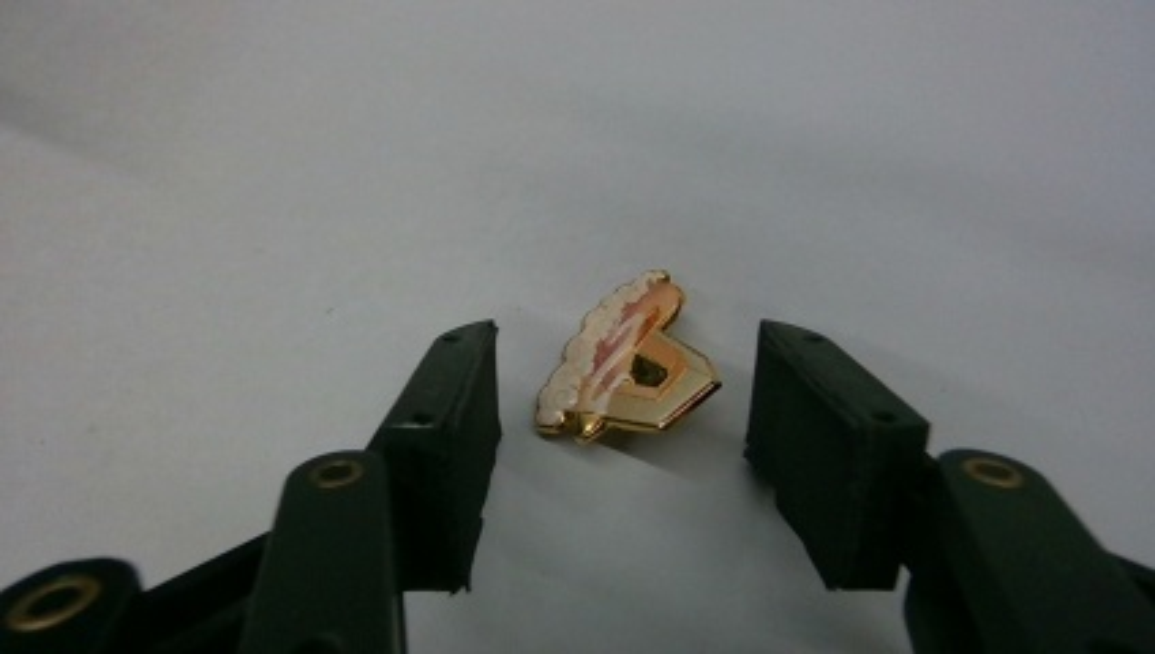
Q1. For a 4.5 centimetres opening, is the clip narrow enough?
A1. yes

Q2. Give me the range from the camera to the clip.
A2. about 10.7 centimetres

